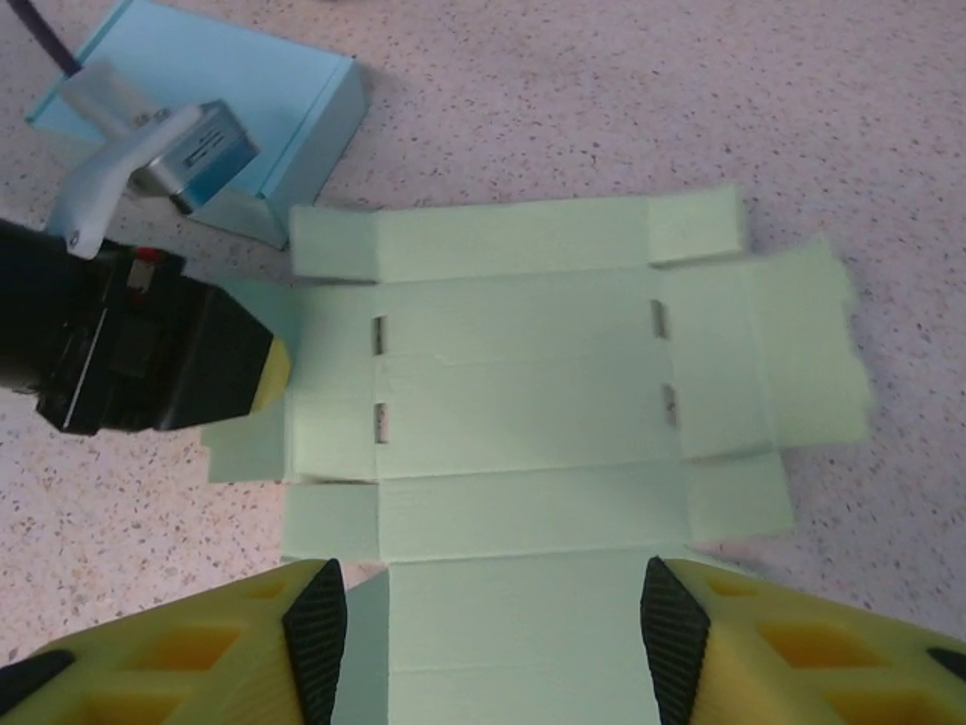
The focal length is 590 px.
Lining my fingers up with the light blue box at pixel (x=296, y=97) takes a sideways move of 4.1 inches left.
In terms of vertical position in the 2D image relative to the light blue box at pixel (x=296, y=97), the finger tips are further down.
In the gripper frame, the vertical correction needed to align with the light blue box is 2.5 inches up.
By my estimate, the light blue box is 12.6 inches from the camera.
